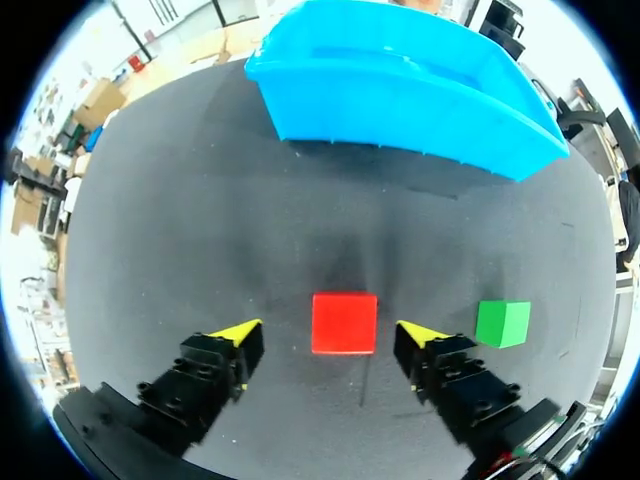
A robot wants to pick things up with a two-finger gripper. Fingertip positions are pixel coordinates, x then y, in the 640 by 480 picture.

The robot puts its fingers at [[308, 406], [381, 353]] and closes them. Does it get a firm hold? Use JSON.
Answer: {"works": false, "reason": "slips"}

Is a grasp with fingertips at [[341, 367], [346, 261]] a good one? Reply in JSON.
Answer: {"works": true}

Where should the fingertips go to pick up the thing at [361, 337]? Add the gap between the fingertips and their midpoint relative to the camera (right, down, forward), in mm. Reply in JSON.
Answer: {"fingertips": [[295, 315], [386, 315]], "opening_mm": 52, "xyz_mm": [7, 40, 114]}

